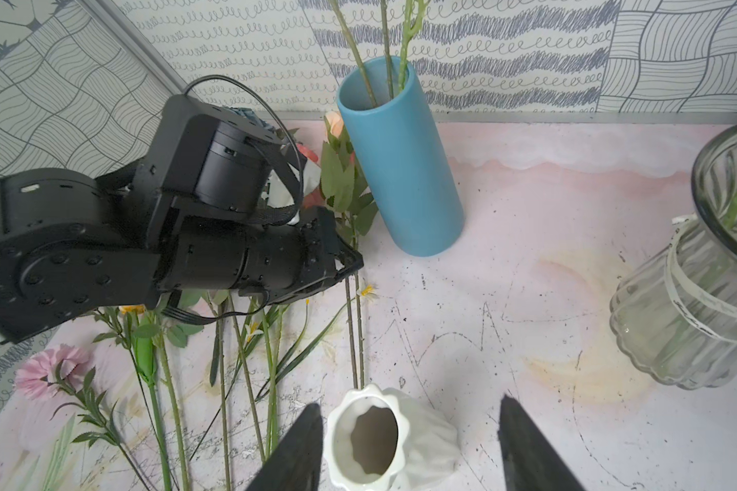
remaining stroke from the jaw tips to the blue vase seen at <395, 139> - 227 mm
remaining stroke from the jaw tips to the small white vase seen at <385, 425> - 73 mm
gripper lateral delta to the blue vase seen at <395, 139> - 11 mm to the left
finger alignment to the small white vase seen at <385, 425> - 14 mm to the left, 107 mm down
